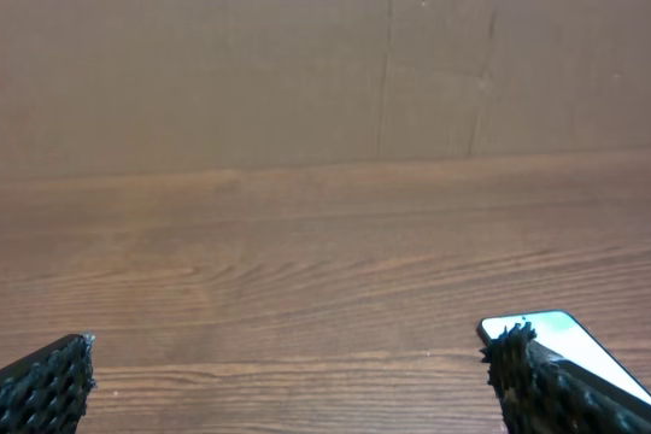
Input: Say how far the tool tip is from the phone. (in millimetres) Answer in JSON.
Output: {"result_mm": 295}
